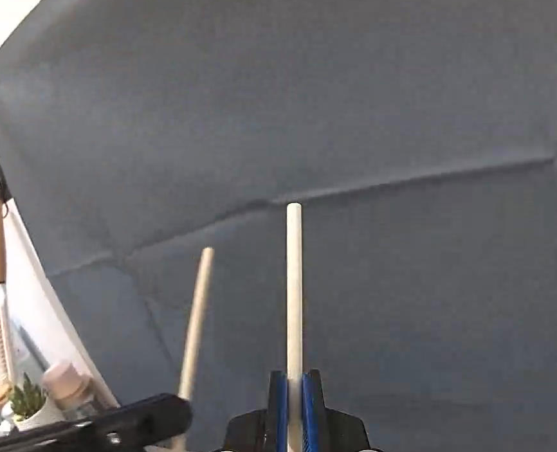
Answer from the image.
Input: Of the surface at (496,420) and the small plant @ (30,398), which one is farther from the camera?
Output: small plant @ (30,398)
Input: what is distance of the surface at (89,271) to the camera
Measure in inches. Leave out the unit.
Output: 17.3
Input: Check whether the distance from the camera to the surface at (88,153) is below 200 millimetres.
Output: no
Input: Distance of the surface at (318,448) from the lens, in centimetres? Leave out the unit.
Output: 8.1
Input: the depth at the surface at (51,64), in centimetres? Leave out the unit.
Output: 35.7
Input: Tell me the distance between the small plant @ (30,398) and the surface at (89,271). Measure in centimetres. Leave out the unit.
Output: 24.2
